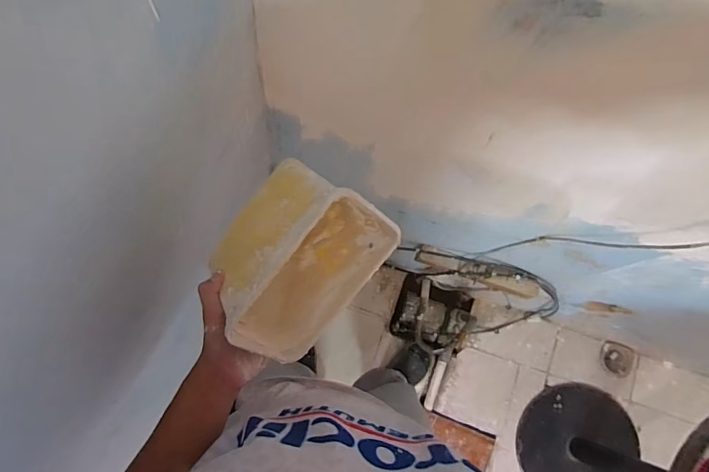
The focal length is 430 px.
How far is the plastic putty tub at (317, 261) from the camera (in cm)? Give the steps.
Edge pixels: (351, 189), (229, 343)
Real span ~ 23.1 cm
Apparent span = sqrt((351 - 229)**2 + (343 - 189)**2) = 196 px
Distance = focal length * real span / apparent span = 430 * 23.1 / 196 = 50.7 cm
